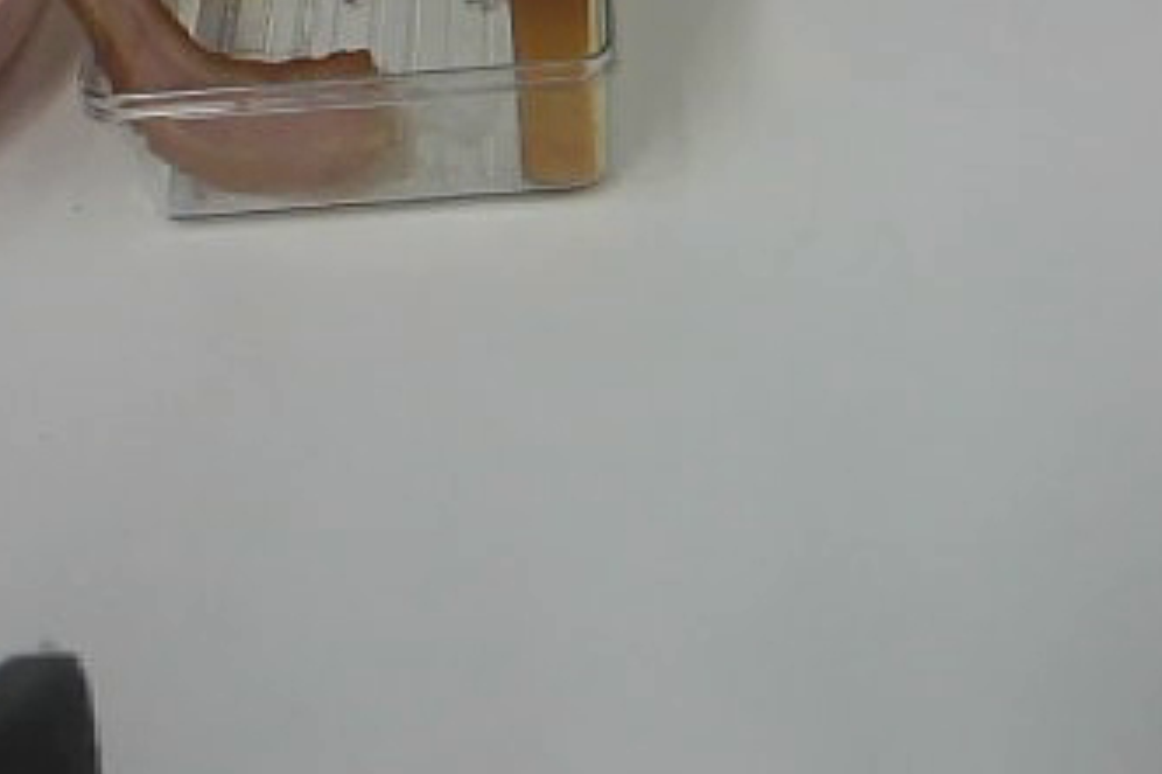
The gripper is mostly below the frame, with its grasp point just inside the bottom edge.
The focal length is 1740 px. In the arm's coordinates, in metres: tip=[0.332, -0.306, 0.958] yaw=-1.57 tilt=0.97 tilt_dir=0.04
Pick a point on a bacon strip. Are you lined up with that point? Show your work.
Bacon strip: at (190, 64)
Spot straight below the gripper: below the image
Gap right in the image ~ -0.111 m
Gap up in the image ~ 0.248 m
Image right, in the arm's axes = (cos(yaw), sin(yaw)) = (cos(-1.57), sin(-1.57)) = (0.001, -1.000)
Image up, in the arm's axes = (-sin(yaw), cos(yaw)) = (1.000, 0.001)
Move = gap right * image right + gap up * image up = -0.111 * (0.001, -1.000) + 0.248 * (1.000, 0.001) = (0.248, 0.111) m
New position = tip + move = (0.332, -0.306) + (0.248, 0.111) = (0.580, -0.195) m
Distance to move = sqrt(0.248**2 + 0.111**2) = 0.272 m
Lined up (within 0.02 m)? 0.272 >= 0.02, so no
